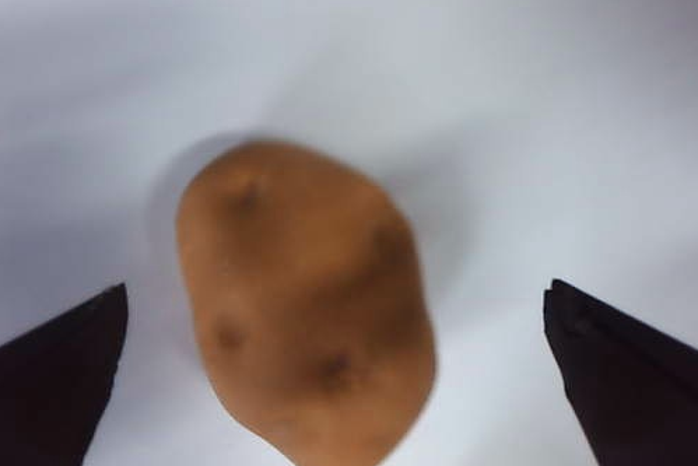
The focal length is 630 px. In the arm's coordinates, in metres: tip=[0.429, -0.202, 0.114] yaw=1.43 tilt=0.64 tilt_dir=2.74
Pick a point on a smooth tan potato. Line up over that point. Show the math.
Smooth tan potato: at (301, 308)
Going straight down, the gripper lands at: (319, 310)
Offset right in the image ≈ -0.005 m
Offset up in the image ≈ 0.000 m
Image right, in the arm's axes = (cos(yaw), sin(yaw)) = (cos(1.43), sin(1.43)) = (0.140, 0.990)
Image up, in the arm's axes = (-sin(yaw), cos(yaw)) = (-0.990, 0.140)
Move = offset right × image right + offset up × image up = -0.005 × (0.140, 0.990) + 0.000 × (-0.990, 0.140) = (-0.001, -0.005) m
New position = tip + move = (0.429, -0.202) + (-0.001, -0.005) = (0.428, -0.207) m
Length of the move = √((-0.001)² + (-0.005)²) = 0.005 m
Lined up to begin with (within 0.02 m)? 0.005 < 0.02, so yes
